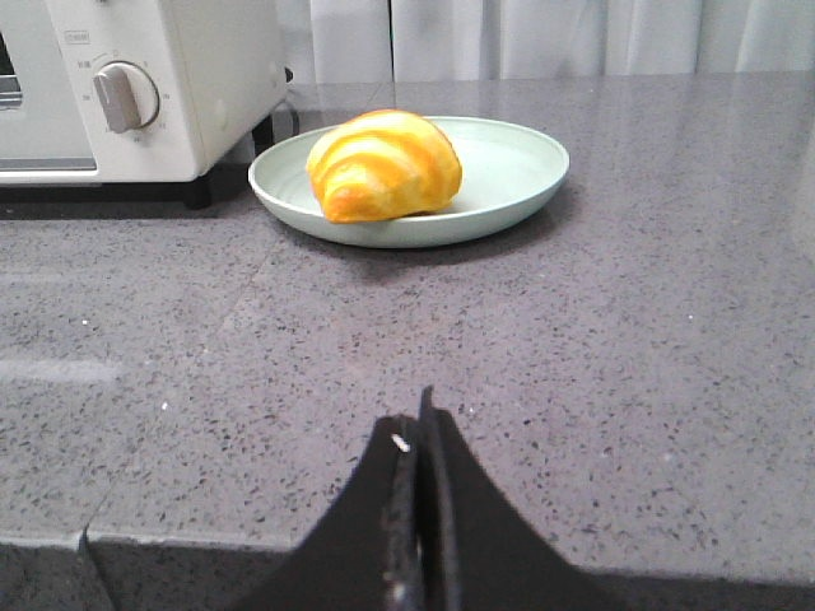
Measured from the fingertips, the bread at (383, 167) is 8.0 in away.
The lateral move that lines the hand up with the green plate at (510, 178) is 2.5 in right.
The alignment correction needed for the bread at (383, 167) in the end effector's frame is 0.5 in left and 0.8 in up.
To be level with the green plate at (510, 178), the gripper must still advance 12.2 in.
